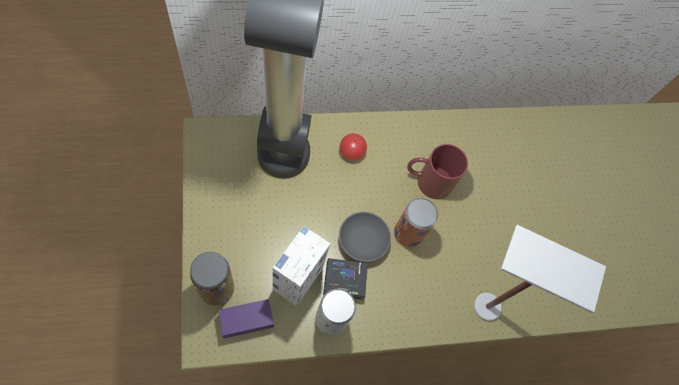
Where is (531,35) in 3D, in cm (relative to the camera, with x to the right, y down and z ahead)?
(47.7, -38.9, 137.6)

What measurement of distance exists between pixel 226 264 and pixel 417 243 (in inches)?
16.15

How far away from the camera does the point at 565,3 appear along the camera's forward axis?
1.278 m

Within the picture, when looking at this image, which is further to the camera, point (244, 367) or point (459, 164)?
point (244, 367)

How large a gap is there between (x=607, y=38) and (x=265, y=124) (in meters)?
0.932

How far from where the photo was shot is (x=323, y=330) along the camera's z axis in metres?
1.078

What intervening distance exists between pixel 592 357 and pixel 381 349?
1153 mm

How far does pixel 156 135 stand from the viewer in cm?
204.7

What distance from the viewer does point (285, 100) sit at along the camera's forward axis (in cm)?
94.3

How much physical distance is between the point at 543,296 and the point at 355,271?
410 millimetres

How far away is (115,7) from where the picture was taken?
88.75 inches

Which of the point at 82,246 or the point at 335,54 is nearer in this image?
the point at 335,54

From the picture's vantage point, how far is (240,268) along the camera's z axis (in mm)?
1129

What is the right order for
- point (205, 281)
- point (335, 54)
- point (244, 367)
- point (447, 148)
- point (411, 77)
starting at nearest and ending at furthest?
1. point (205, 281)
2. point (447, 148)
3. point (335, 54)
4. point (411, 77)
5. point (244, 367)

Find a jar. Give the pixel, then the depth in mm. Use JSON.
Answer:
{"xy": [212, 278], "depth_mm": 972}

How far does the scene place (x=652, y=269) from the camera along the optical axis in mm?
1230

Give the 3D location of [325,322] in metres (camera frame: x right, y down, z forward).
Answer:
(-0.025, 0.234, 1.003)

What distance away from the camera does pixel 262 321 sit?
1059mm
